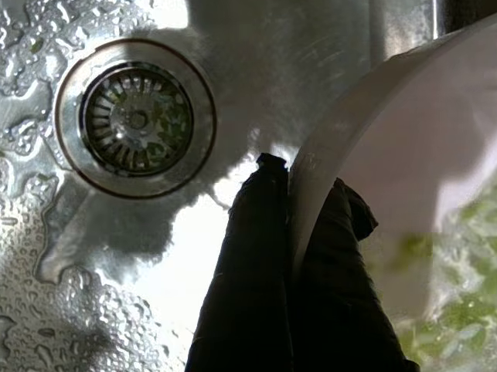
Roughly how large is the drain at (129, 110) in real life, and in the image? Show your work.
Physical size ≈ 11.7 cm
Edge pixels: (88, 56), (183, 182)
Apparent size = √((183 - 88)² + (182 - 56)²) = 158 px
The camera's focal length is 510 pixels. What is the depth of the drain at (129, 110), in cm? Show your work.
Depth = focal length × physical size / apparent size = 510 × 11.7 / 158 = 37.8 cm
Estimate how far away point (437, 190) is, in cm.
16.6
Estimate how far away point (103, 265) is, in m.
0.416
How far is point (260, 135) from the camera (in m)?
0.401
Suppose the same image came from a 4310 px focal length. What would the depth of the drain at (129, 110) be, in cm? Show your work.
Depth = focal length × physical size / apparent size = 4310 × 11.7 / 158 = 319.2 cm
